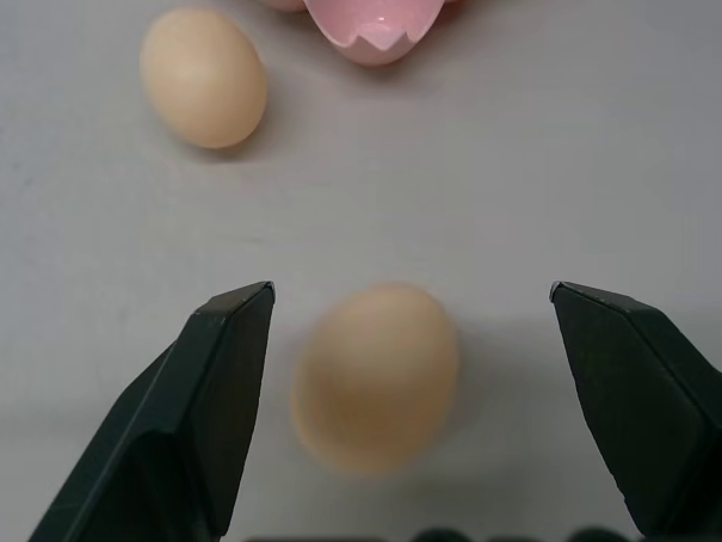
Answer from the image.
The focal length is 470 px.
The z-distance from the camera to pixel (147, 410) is 6 centimetres.
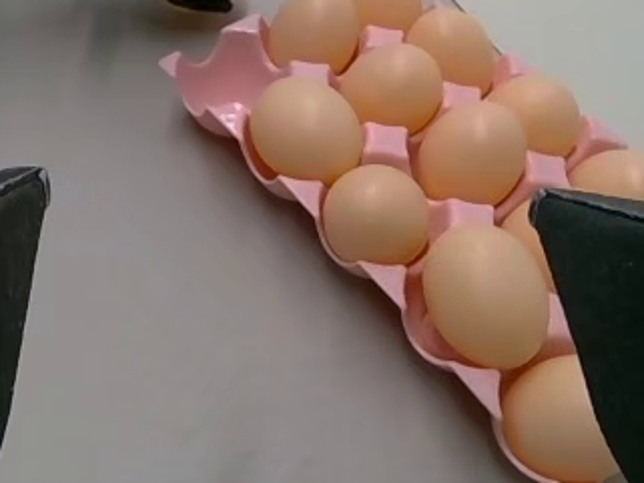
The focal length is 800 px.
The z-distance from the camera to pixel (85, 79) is 34 centimetres.
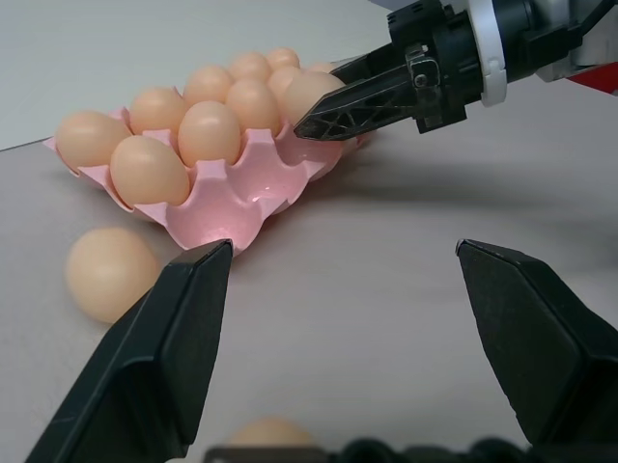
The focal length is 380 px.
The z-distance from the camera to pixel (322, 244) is 24 centimetres.
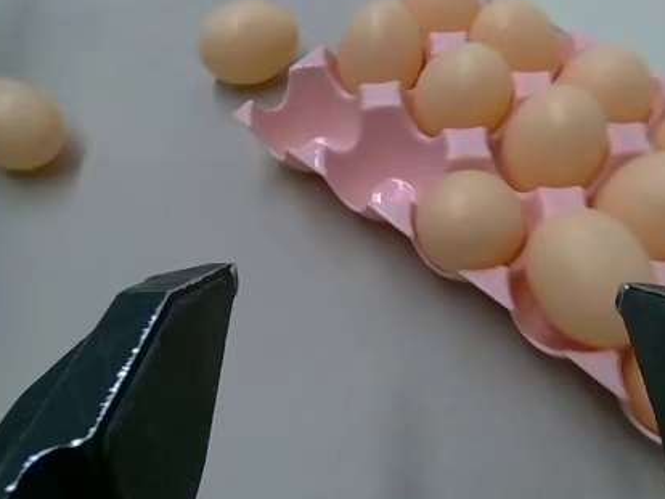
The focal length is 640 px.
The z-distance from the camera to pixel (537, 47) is 27 centimetres.
